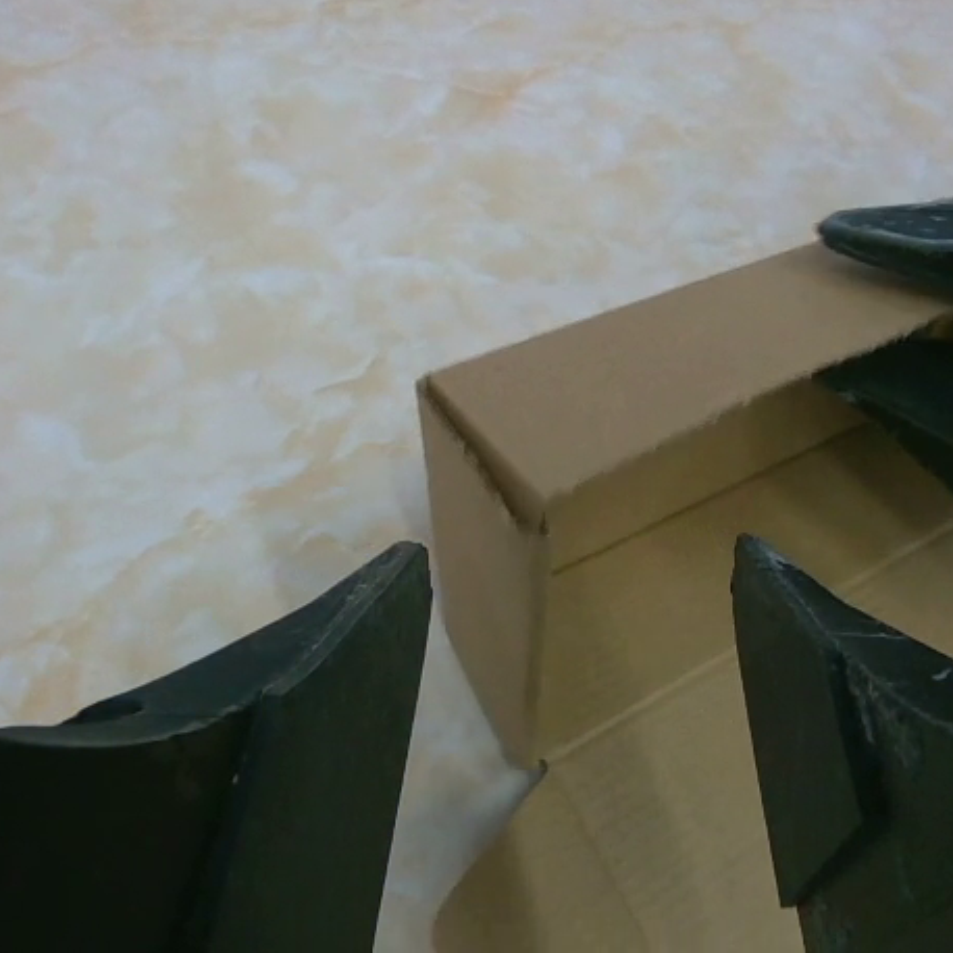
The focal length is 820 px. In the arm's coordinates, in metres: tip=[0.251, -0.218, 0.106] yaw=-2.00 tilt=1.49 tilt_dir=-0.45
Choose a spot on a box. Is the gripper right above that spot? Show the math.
Box: pixel (606, 452)
Going straight down, the gripper lands at: (562, 595)
Error right in the image ~ 0.004 m
Error up in the image ~ 0.018 m
Image right, in the arm's axes = (cos(yaw), sin(yaw)) = (cos(-2.00), sin(-2.00)) = (-0.416, -0.909)
Image up, in the arm's axes = (-sin(yaw), cos(yaw)) = (0.909, -0.416)
Move = error right * image right + error up * image up = 0.004 * (-0.416, -0.909) + 0.018 * (0.909, -0.416) = (0.015, -0.011) m
Target = tip + move = (0.251, -0.218) + (0.015, -0.011) = (0.266, -0.229) m
Distance to move = sqrt(0.015**2 + (-0.011)**2) = 0.019 m
Lined up (within 0.02 m)? 0.019 < 0.02, so yes
